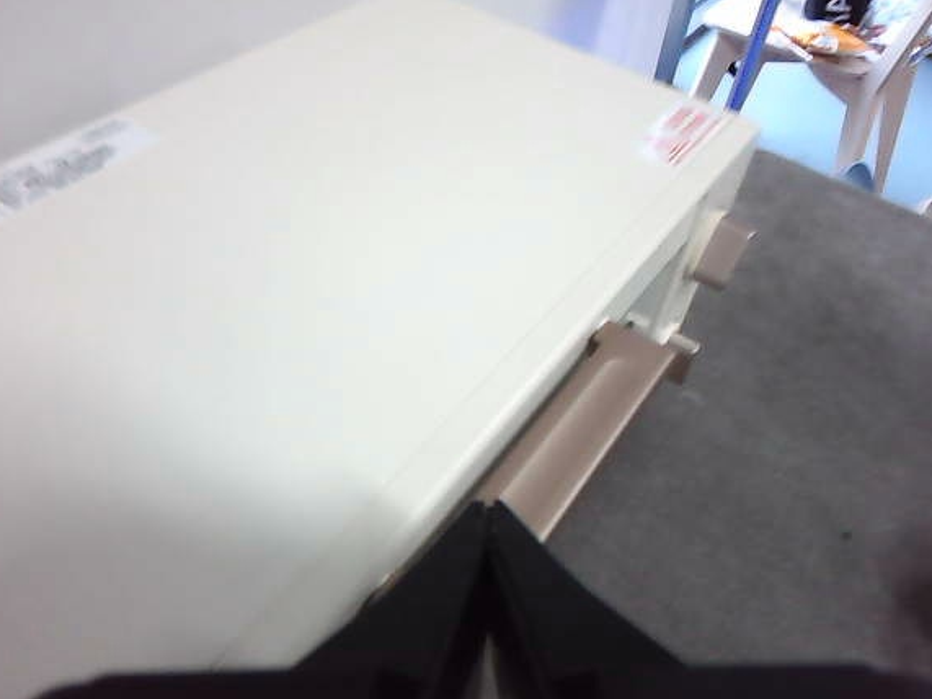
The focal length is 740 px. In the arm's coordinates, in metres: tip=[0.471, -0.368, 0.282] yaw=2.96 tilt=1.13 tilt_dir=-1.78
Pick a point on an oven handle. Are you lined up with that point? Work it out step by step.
Oven handle: pixel (580, 433)
Going straight down, the gripper lands at: (478, 681)
Offset right in the picture ≈ 0.030 m
Offset up in the picture ≈ 0.078 m
Picture right, in the arm's axes = (cos(yaw), sin(yaw)) = (cos(2.96), sin(2.96)) = (-0.984, 0.181)
Picture up, in the arm's axes = (-sin(yaw), cos(yaw)) = (-0.181, -0.984)
Move = offset right × picture right + offset up × picture up = 0.030 × (-0.984, 0.181) + 0.078 × (-0.181, -0.984) = (-0.044, -0.071) m
Target = tip + move = (0.471, -0.368) + (-0.044, -0.071) = (0.427, -0.439) m
Length of the move = √((-0.044)² + (-0.071)²) = 0.084 m
Lined up (within 0.02 m)? 0.084 ≥ 0.02, so no
